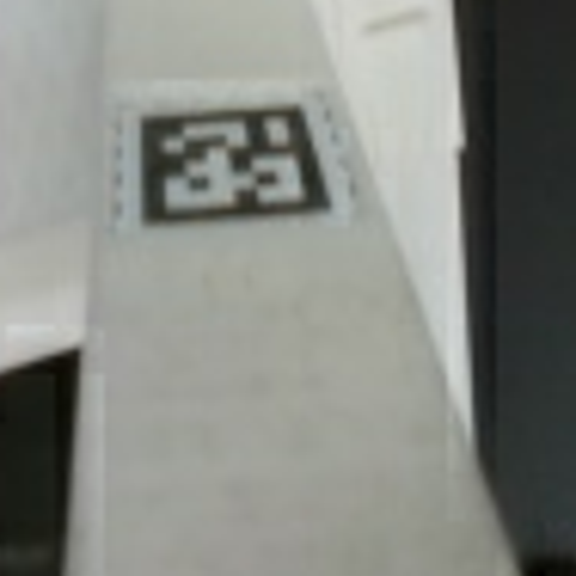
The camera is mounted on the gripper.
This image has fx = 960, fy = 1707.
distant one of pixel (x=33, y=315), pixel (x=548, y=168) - Pixel (x=548, y=168).
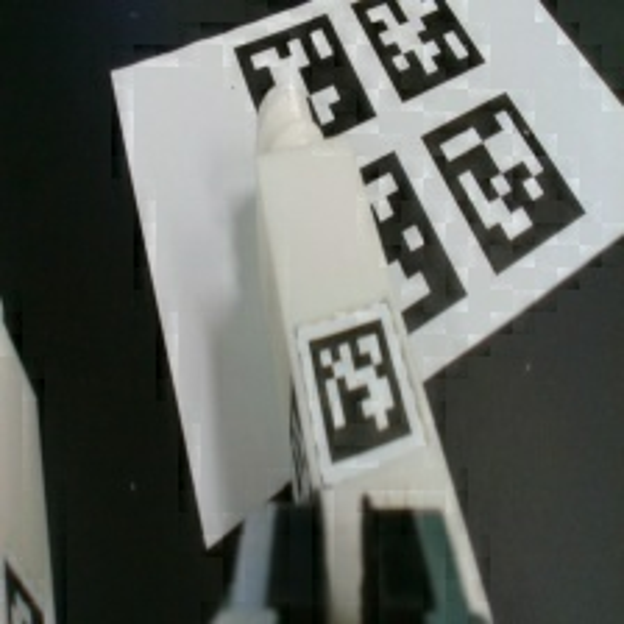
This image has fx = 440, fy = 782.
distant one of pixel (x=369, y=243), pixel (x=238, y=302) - Pixel (x=238, y=302).
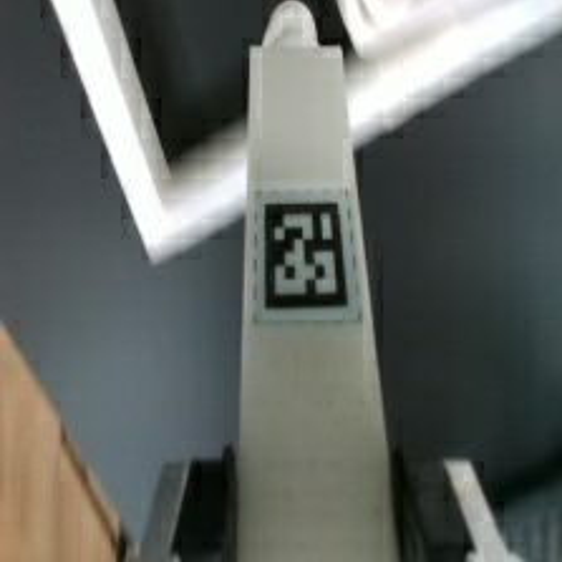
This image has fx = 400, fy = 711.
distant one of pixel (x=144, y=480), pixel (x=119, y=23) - Pixel (x=144, y=480).
